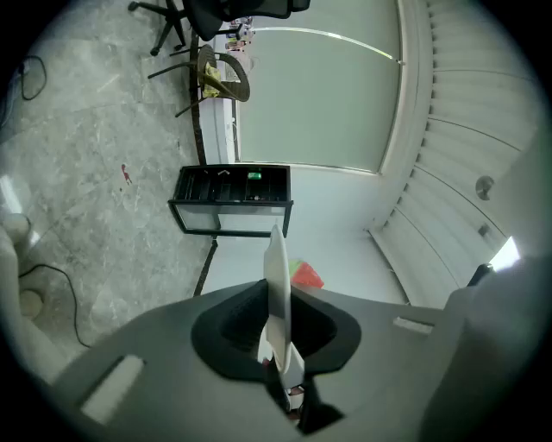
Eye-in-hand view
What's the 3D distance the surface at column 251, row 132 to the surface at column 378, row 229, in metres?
2.498 m
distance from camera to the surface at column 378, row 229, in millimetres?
1973 mm
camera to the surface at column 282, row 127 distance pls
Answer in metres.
1.312 m
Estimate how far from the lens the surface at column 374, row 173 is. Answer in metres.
1.607 m
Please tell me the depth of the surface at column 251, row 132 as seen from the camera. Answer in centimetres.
134.2 cm
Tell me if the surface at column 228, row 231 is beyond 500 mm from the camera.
Yes
